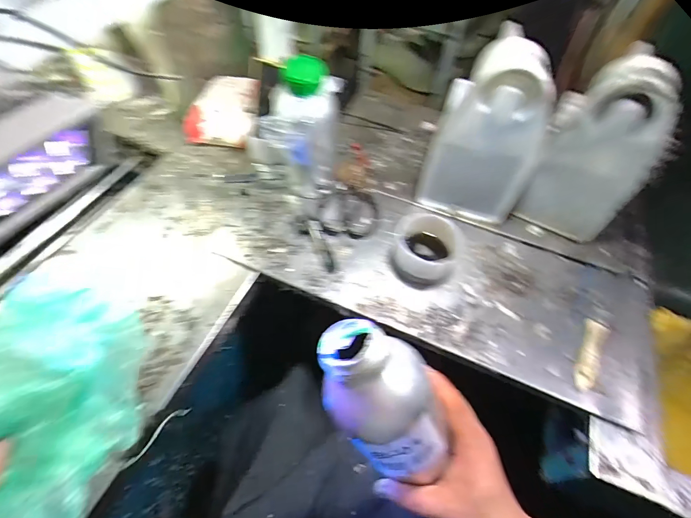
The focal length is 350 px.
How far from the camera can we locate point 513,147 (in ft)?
1.676

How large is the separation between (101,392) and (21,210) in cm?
15.2

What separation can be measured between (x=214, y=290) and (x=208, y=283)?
1.9 cm

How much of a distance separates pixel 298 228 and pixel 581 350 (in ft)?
1.493

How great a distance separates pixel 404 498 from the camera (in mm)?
309

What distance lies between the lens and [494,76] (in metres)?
0.460

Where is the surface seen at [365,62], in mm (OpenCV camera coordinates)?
(55, -545, 979)

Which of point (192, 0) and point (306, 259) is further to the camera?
point (192, 0)

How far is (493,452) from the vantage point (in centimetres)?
32.9

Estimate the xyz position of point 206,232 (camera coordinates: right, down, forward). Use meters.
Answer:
(-0.230, -0.043, 0.584)

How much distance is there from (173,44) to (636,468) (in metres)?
2.414

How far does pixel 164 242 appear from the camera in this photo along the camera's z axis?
22.51 inches

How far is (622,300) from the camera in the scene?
22.58 inches

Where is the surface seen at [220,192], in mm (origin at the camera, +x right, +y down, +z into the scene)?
(-226, -120, 636)

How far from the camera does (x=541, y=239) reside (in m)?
0.594

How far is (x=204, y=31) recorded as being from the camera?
1904 mm

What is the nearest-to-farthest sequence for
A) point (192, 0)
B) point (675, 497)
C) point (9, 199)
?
1. point (9, 199)
2. point (675, 497)
3. point (192, 0)

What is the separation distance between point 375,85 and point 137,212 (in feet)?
2.384

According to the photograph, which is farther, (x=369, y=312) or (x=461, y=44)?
(x=461, y=44)

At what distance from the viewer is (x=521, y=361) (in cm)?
48.8

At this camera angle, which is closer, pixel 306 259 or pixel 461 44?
pixel 306 259

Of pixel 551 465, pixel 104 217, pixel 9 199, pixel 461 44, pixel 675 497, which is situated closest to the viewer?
pixel 9 199

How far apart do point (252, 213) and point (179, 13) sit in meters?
1.882
